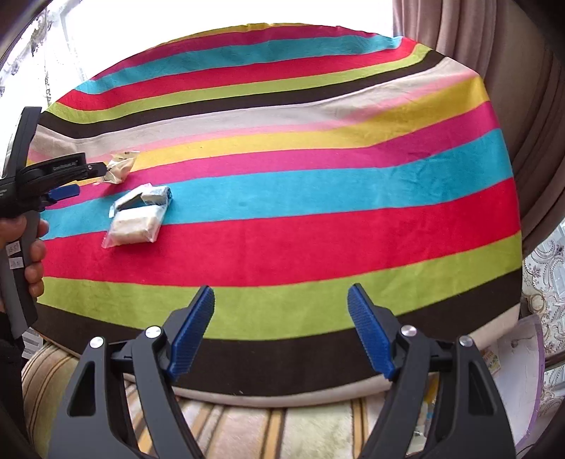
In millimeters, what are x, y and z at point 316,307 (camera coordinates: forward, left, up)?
(162, -27, -59)

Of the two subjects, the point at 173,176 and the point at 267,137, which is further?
the point at 267,137

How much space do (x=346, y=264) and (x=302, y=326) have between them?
0.066 metres

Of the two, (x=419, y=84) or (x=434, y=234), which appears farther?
(x=419, y=84)

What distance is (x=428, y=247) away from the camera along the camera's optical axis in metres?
0.186

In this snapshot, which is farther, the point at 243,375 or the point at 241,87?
the point at 241,87

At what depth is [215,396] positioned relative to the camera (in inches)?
4.83

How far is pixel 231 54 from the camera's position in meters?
0.356

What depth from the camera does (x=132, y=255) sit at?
0.617ft

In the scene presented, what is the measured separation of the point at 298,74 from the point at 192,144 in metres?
0.258

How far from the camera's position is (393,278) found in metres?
0.171

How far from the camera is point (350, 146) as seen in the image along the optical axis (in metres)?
0.271

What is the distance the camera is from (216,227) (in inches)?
8.04

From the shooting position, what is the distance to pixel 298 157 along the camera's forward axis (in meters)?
0.259

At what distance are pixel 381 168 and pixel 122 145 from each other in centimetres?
43.1

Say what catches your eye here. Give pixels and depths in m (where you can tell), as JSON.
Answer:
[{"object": "beige packet", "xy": [119, 168], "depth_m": 0.237}, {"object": "clear bag", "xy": [136, 224]}, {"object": "blue snack", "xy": [152, 198], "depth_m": 0.208}]

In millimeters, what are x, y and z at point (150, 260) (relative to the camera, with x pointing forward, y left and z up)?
(186, 130, -27)

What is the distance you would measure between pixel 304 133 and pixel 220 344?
11.01 inches
